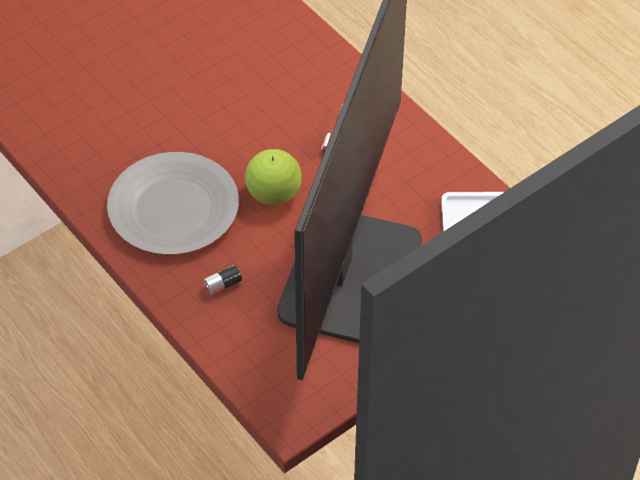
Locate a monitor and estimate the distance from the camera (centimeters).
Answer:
(346, 201), 217.8 centimeters

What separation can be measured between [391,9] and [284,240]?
42.6 cm

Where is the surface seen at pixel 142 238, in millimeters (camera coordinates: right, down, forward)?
(-261, -2, 2425)

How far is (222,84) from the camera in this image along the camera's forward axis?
2631mm

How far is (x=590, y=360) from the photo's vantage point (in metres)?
2.186

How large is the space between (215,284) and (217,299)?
2.5 cm

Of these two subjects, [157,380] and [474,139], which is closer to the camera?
[157,380]

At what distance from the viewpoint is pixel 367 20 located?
149.07 inches

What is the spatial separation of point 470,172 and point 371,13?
1.352 m

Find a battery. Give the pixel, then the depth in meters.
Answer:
[222, 279], 2.365 meters

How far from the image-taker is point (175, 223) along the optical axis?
96.57 inches

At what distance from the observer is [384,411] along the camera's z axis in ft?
6.102

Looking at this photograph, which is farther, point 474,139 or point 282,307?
point 474,139

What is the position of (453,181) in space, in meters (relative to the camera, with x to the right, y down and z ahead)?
(0.203, -0.089, 2.509)

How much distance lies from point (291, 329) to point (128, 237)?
0.936ft

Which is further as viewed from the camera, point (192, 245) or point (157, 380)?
point (157, 380)

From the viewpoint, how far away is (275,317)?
7.724 feet

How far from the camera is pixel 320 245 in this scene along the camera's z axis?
2058 millimetres

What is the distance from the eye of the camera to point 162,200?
2.480 metres
